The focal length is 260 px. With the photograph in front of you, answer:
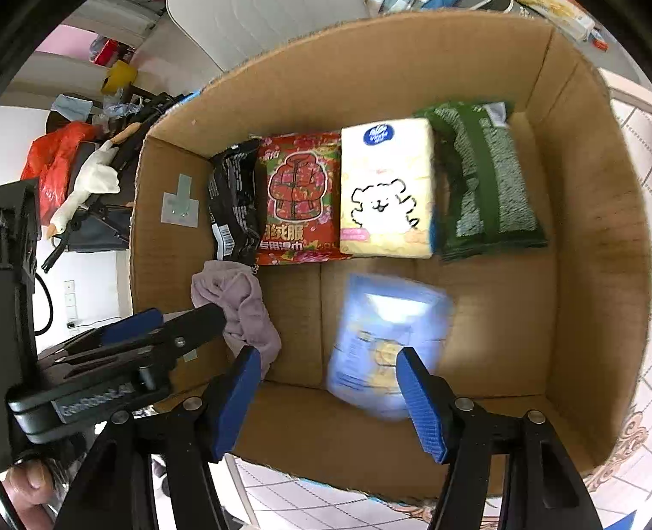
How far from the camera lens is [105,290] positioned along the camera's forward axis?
1466 mm

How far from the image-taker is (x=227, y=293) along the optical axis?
0.18m

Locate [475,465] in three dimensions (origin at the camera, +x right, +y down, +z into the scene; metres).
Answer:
(0.039, 0.050, 0.045)

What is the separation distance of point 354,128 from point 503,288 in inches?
6.03

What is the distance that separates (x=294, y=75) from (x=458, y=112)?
109mm

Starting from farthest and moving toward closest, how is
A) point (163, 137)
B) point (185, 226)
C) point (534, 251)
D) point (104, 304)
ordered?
point (104, 304) → point (185, 226) → point (163, 137) → point (534, 251)

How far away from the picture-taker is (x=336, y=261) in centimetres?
21.0

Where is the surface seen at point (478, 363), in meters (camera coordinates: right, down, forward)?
(0.114, 0.072, 0.164)

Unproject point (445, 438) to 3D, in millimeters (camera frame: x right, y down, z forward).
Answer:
(36, 51, 60)

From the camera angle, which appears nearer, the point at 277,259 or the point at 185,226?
the point at 277,259

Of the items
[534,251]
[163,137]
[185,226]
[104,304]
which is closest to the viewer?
[534,251]

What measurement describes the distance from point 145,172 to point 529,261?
0.31m

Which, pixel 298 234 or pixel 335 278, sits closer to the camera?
pixel 298 234

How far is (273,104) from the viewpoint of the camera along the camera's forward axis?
0.17 m

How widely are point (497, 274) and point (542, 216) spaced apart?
0.06 metres

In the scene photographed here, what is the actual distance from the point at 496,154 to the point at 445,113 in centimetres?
4.5

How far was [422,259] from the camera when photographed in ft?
0.60

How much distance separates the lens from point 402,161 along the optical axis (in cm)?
14.5

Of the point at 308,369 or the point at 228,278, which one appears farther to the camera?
the point at 308,369

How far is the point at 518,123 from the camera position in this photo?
14.6 cm

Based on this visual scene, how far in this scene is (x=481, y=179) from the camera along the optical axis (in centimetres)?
13.5

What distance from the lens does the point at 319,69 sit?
0.13 m

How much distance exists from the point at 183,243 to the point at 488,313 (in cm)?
25.7
